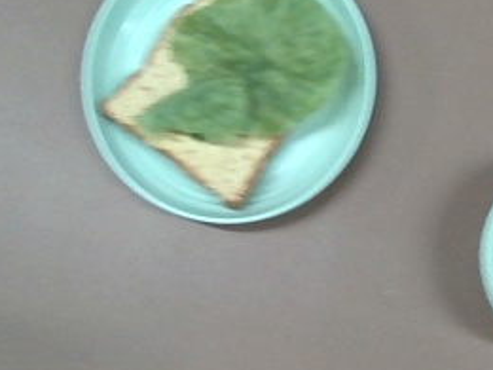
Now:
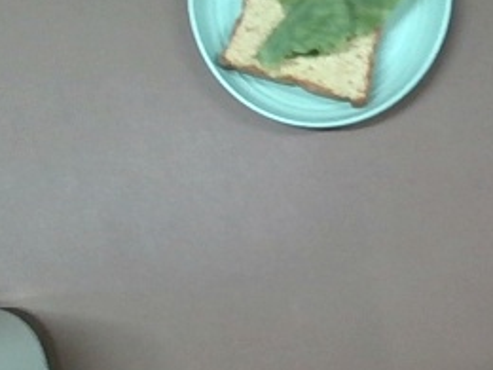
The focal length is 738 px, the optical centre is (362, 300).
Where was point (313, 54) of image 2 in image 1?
[197, 137]
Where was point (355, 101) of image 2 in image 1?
[228, 201]
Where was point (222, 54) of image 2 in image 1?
[107, 102]
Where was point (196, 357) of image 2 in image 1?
out of view
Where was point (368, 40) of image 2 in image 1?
[262, 145]
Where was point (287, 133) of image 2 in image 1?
[147, 208]
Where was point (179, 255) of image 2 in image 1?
out of view
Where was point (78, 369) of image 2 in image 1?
out of view
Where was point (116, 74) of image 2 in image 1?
out of view
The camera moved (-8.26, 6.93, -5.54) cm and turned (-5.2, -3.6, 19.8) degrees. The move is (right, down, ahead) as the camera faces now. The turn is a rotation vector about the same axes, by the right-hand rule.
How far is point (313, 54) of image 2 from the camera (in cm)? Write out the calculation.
Match in image 1: (197, 137)
Lens distortion: small
With the camera's turn undone = (197, 137) rotated by (5.2, 3.6, -19.8) degrees = (184, 128)
Shift in x = 184 - 313 = -129 px
Pixels from centre = 184 - 362 = -178 px
Depth = (focal length * move right - pixels from centre * move ahead) / shift = (738 * (-8.26) - (-178) * (-5.54)) / (-129) = (-6095.88 - 986.12) / (-129) = -7082 / (-129) = 54.9 cm
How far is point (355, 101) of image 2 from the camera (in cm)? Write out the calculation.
Match in image 1: (228, 201)
Lens distortion: small
With the camera's turn undone = (228, 201) rotated by (5.2, 3.6, -19.8) degrees = (236, 178)
Shift in x = 236 - 355 = -119 px
Pixels from centre = 236 - 362 = -126 px
Depth = (focal length * move right - pixels from centre * move ahead) / shift = (738 * (-8.26) - (-126) * (-5.54)) / (-119) = (-6095.88 - 698.04) / (-119) = -6793.92 / (-119) = 57.1 cm
